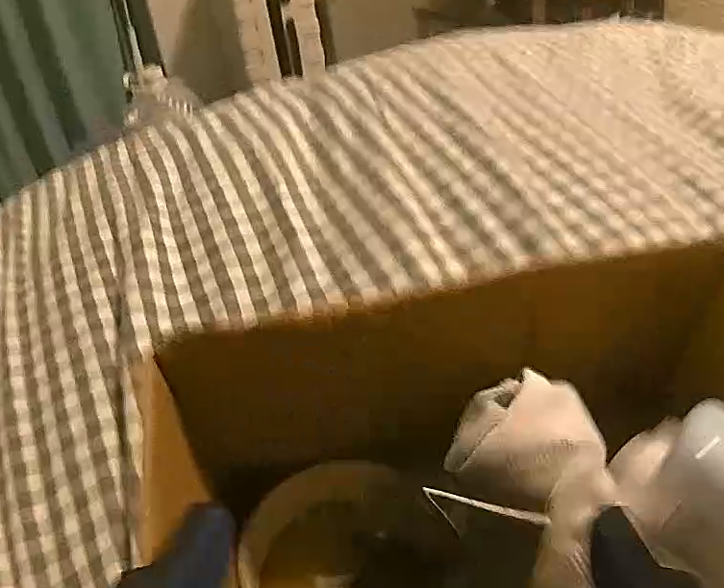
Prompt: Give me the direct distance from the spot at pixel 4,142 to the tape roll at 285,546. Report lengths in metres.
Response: ~2.263 m

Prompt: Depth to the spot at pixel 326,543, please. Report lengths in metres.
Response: Close to 0.225 m.

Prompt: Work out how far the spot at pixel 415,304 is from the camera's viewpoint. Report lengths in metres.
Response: 0.184 m.

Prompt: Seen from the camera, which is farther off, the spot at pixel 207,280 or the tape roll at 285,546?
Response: My answer is the spot at pixel 207,280.

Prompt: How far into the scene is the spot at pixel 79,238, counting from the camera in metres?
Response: The depth is 0.433 m.

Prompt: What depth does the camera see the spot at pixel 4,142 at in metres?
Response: Its depth is about 1.913 m.

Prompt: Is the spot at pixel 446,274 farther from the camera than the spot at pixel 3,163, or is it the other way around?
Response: I'd go with the spot at pixel 3,163.

